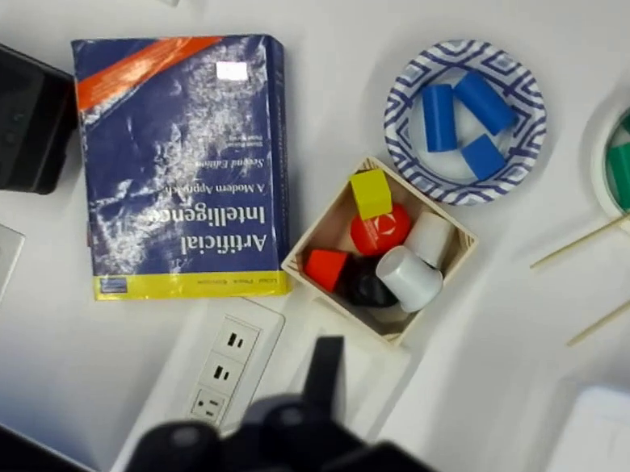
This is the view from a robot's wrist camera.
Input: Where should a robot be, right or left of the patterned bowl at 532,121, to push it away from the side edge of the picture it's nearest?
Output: right
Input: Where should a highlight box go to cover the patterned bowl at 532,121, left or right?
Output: right
